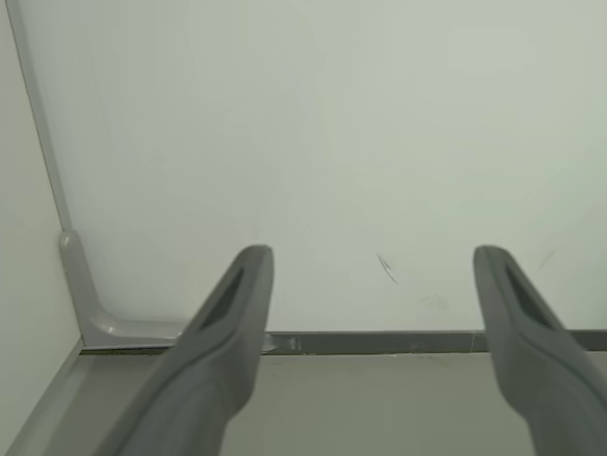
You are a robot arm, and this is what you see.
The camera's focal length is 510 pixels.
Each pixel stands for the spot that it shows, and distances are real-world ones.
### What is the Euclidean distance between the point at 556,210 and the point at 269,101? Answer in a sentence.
The distance is about 47.9 centimetres.

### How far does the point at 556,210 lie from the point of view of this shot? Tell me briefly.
75.7 centimetres, roughly.

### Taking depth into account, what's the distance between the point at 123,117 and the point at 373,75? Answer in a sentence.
That's roughly 36.5 centimetres.

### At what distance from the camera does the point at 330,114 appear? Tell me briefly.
About 73.1 centimetres from the camera.

